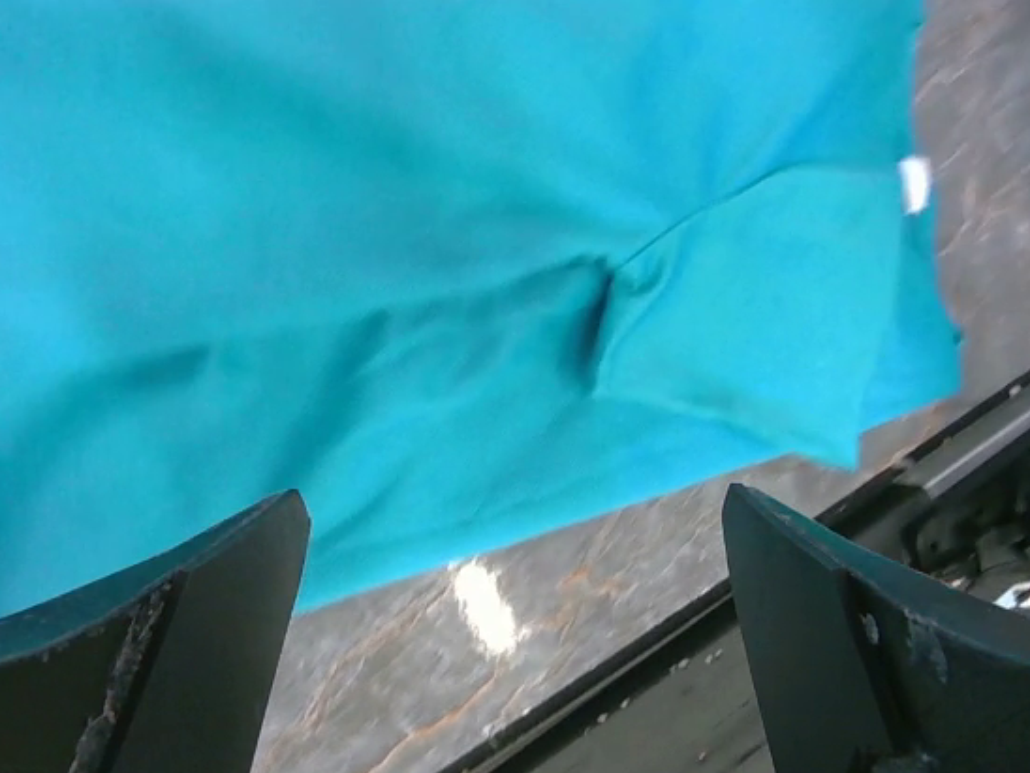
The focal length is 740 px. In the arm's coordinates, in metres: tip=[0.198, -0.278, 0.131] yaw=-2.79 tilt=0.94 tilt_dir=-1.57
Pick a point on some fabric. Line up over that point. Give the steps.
Fabric: at (485, 262)
Going straight down, the gripper lands at: (378, 466)
Offset right in the picture ≈ 0.039 m
Offset up in the picture ≈ 0.071 m
Picture right, in the arm's axes = (cos(yaw), sin(yaw)) = (cos(-2.79), sin(-2.79)) = (-0.939, -0.344)
Picture up, in the arm's axes = (-sin(yaw), cos(yaw)) = (0.344, -0.939)
Move = offset right × picture right + offset up × picture up = 0.039 × (-0.939, -0.344) + 0.071 × (0.344, -0.939) = (-0.012, -0.080) m
Goal = tip + move = (0.198, -0.278) + (-0.012, -0.080) = (0.186, -0.358) m
Distance to move = √((-0.012)² + (-0.080)²) = 0.081 m
Lined up before the move (within 0.02 m)? 0.081 ≥ 0.02, so no
